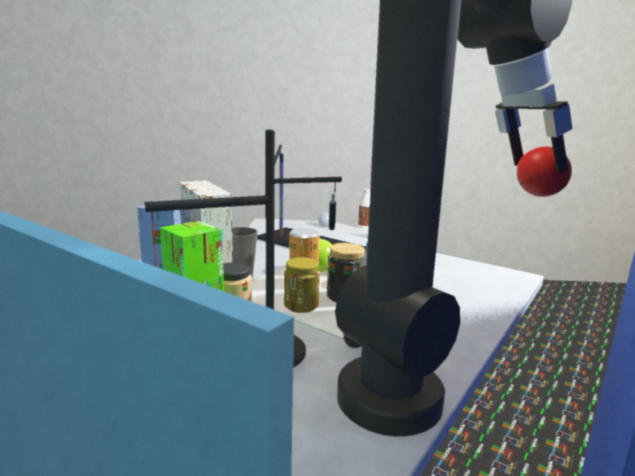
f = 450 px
Estimate how far from the lens the jar at pixel (302,285) is. -> 33.5 in
How far into the scene is the pencil at pixel (281,193), counting from the camera? -> 29.9 in
The spot at pixel (329,278) or the spot at pixel (448,369), which one's closer? -> The spot at pixel (448,369)
Depth-wise, the USB stick at pixel (332,213) or the spot at pixel (151,422): which comes first? -> The spot at pixel (151,422)
